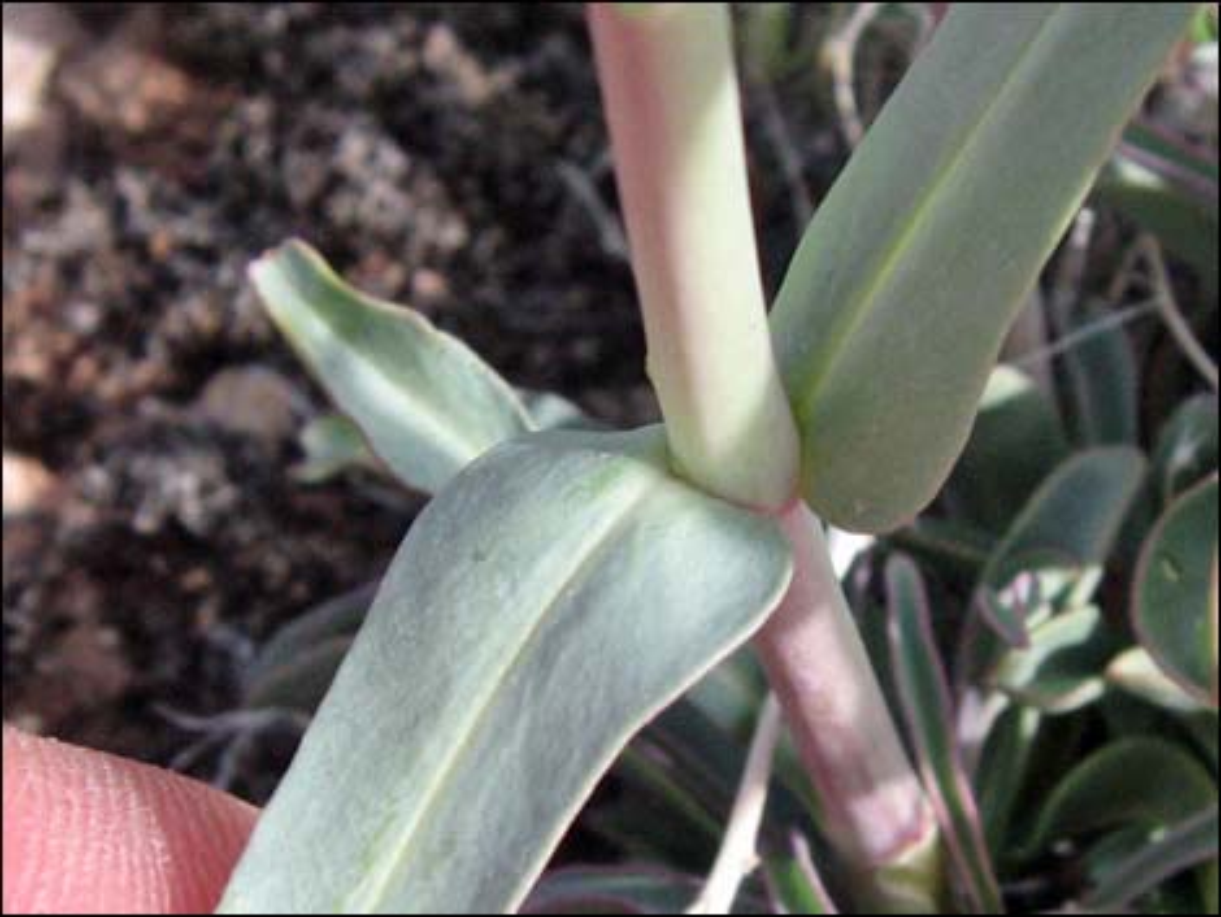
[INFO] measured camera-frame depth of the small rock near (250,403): 0.184 meters.
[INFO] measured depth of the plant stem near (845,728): 0.116 meters.
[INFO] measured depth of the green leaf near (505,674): 0.092 meters.
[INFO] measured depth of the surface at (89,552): 0.178 meters.
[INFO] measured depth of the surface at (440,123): 0.190 meters.
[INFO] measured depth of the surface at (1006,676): 0.138 meters.
